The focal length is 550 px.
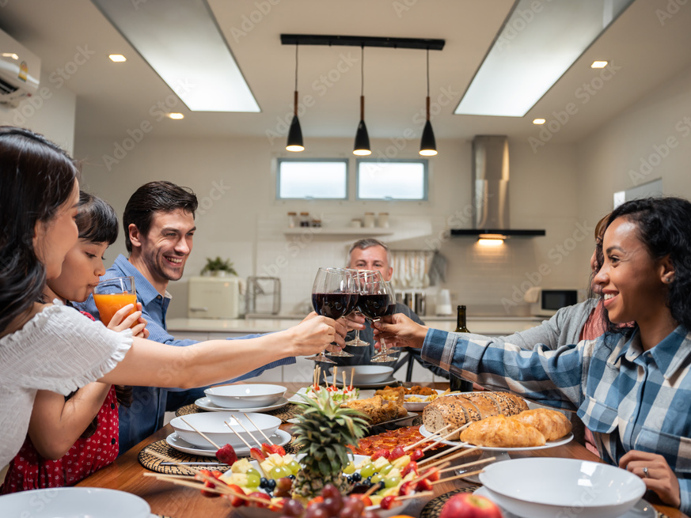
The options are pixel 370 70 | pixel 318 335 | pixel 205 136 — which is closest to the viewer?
pixel 318 335

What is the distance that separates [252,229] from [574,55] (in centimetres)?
367

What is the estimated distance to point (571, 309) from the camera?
226 centimetres

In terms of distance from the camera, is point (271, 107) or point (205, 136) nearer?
point (271, 107)

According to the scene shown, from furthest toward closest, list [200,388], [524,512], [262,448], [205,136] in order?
[205,136] > [200,388] > [262,448] > [524,512]

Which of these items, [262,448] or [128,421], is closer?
[262,448]

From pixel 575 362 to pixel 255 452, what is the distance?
87 centimetres

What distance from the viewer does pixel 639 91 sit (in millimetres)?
4395

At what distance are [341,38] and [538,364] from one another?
9.30ft

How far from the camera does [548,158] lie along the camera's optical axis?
6.07 m

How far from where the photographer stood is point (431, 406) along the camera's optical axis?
128 centimetres

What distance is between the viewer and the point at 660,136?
429cm

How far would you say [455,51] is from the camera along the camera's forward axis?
3746mm

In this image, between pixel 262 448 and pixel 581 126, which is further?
pixel 581 126

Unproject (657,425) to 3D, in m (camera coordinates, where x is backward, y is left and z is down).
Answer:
(-1.09, -0.63, 0.34)

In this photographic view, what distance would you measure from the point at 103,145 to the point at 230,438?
224 inches

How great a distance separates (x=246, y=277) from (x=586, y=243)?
3.74m

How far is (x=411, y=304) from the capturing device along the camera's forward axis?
18.6 feet

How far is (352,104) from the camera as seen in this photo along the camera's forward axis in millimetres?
4894

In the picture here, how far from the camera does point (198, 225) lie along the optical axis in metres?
6.04

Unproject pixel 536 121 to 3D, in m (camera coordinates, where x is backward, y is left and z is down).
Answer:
(-5.24, -1.85, -1.34)

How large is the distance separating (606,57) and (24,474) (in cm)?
406

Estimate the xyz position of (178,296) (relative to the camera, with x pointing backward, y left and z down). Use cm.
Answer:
(-597, 182, 40)
